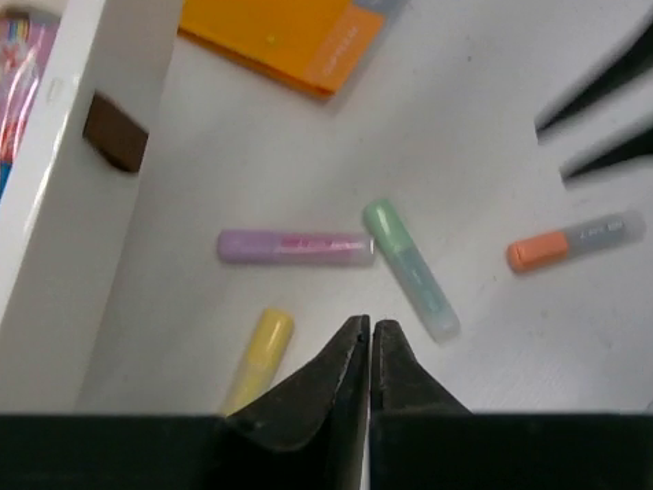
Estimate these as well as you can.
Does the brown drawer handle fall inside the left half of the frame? Yes.
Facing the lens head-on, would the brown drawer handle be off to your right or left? Right.
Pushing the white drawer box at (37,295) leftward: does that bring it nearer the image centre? No.
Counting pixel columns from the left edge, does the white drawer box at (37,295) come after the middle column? No.
